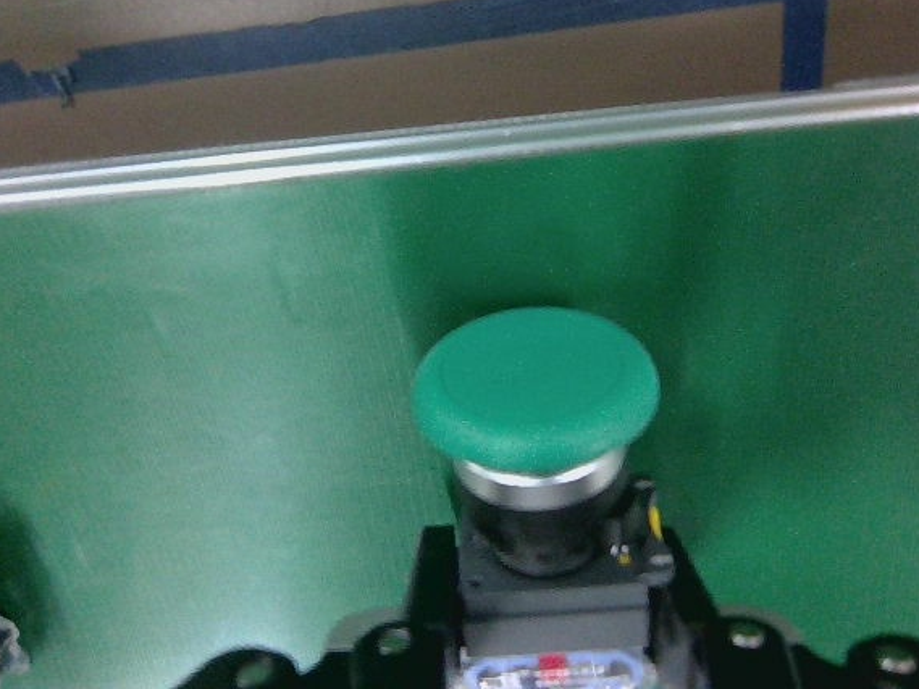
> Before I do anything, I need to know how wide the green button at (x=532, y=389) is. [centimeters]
Around 4.0 centimeters
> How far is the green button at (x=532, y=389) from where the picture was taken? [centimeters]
Around 12.3 centimeters
